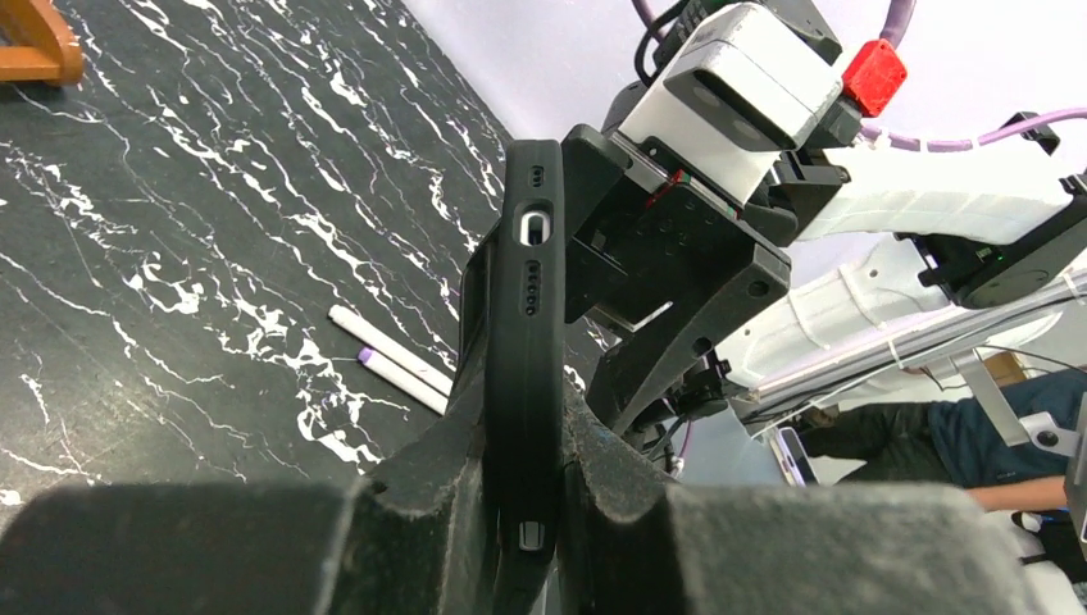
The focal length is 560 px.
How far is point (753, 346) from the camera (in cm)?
54.0
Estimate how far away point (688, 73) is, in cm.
16.8
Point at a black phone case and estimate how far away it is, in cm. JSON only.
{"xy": [526, 342], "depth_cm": 8.9}
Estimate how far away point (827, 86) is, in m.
0.16
